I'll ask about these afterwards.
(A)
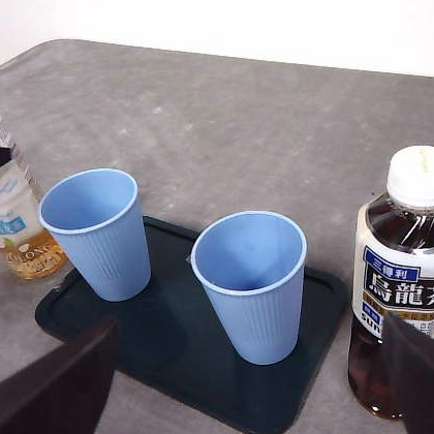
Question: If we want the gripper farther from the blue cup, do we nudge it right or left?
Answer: right

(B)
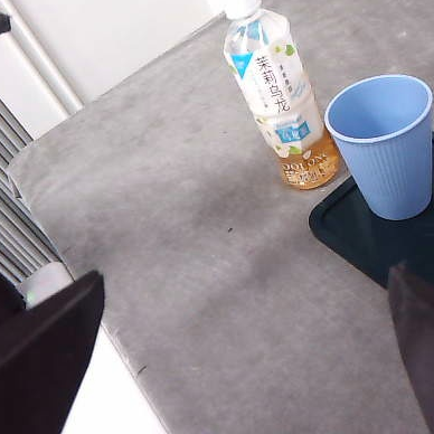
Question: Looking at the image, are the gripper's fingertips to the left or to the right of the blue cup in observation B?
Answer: left

